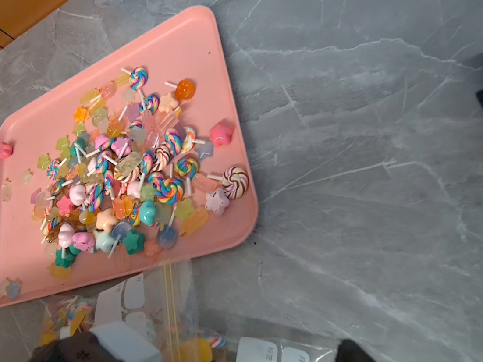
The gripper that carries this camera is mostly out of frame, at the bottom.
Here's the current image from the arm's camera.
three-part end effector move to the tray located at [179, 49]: 2.9 cm left, 6.8 cm up, 32.9 cm forward
